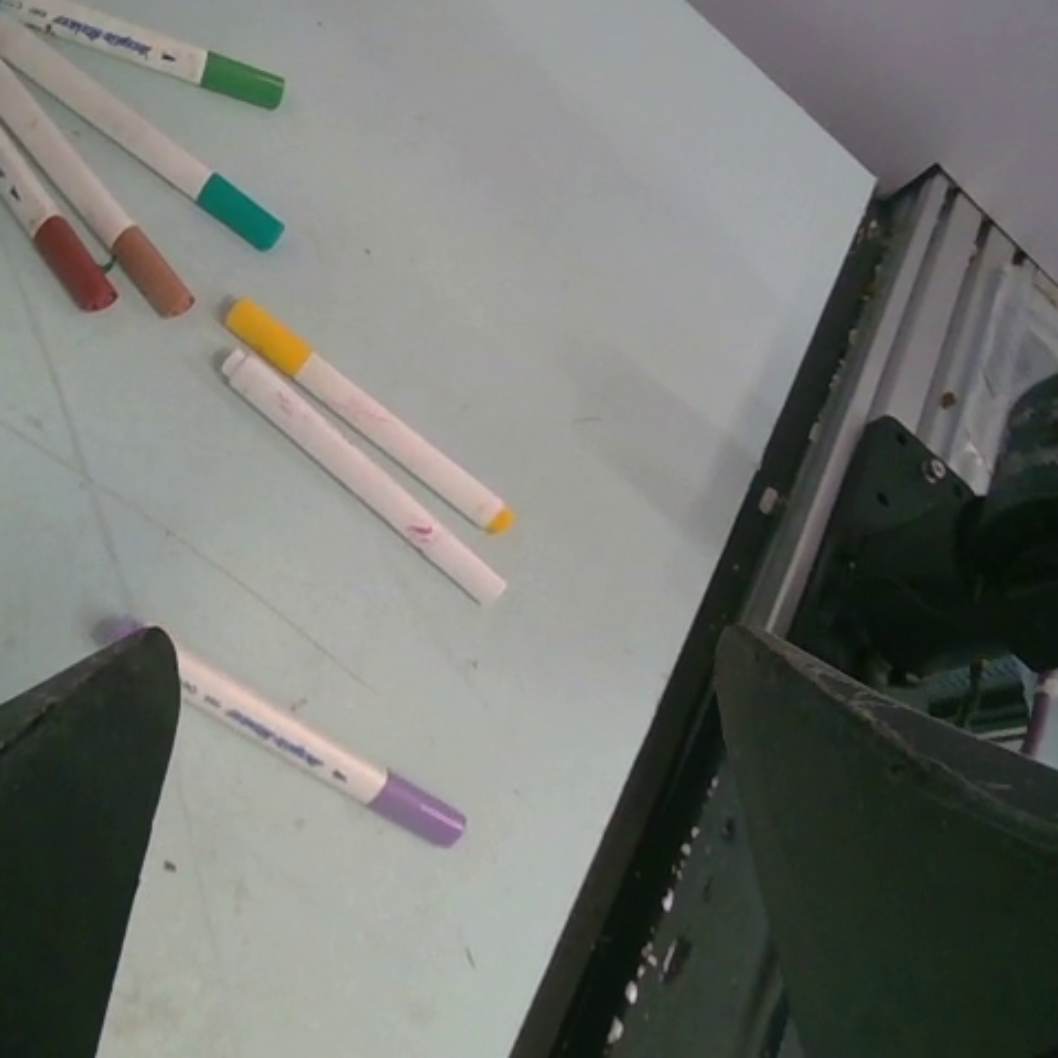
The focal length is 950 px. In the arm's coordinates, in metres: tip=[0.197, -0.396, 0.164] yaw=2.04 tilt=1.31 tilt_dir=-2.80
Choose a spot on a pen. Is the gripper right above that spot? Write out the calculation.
Pen: at (214, 693)
Where the gripper would land: (219, 780)
Gap right in the image ≈ -0.006 m
Gap up in the image ≈ 0.023 m
Image right, in the arm's axes = (cos(yaw), sin(yaw)) = (cos(2.04), sin(2.04)) = (-0.452, 0.892)
Image up, in the arm's axes = (-sin(yaw), cos(yaw)) = (-0.892, -0.452)
Move = gap right × image right + gap up × image up = -0.006 × (-0.452, 0.892) + 0.023 × (-0.892, -0.452) = (-0.018, -0.016) m
New position = tip + move = (0.197, -0.396) + (-0.018, -0.016) = (0.179, -0.412) m
Length of the move = √((-0.018)² + (-0.016)²) = 0.024 m
Lined up (within 0.02 m)? 0.024 ≥ 0.02, so no
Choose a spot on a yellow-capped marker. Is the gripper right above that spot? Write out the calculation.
Yellow-capped marker: at (254, 325)
Where the gripper would land: (219, 780)
Gap right in the image ≈ -0.004 m
Gap up in the image ≈ 0.150 m
Image right, in the arm's axes = (cos(yaw), sin(yaw)) = (cos(2.04), sin(2.04)) = (-0.452, 0.892)
Image up, in the arm's axes = (-sin(yaw), cos(yaw)) = (-0.892, -0.452)
Move = gap right × image right + gap up × image up = -0.004 × (-0.452, 0.892) + 0.150 × (-0.892, -0.452) = (-0.132, -0.071) m
New position = tip + move = (0.197, -0.396) + (-0.132, -0.071) = (0.065, -0.467) m
Length of the move = √((-0.132)² + (-0.071)²) = 0.150 m
Lined up (within 0.02 m)? 0.150 ≥ 0.02, so no
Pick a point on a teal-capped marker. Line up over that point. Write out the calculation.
Teal-capped marker: at (71, 89)
Where the gripper would land: (219, 780)
Gap right in the image ≈ -0.074 m
Gap up in the image ≈ 0.225 m
Image right, in the arm's axes = (cos(yaw), sin(yaw)) = (cos(2.04), sin(2.04)) = (-0.452, 0.892)
Image up, in the arm's axes = (-sin(yaw), cos(yaw)) = (-0.892, -0.452)
Move = gap right × image right + gap up × image up = -0.074 × (-0.452, 0.892) + 0.225 × (-0.892, -0.452) = (-0.167, -0.168) m
New position = tip + move = (0.197, -0.396) + (-0.167, -0.168) = (0.030, -0.564) m
Length of the move = √((-0.167)² + (-0.168)²) = 0.237 m
Lined up already (within 0.02 m)? 0.237 ≥ 0.02, so no
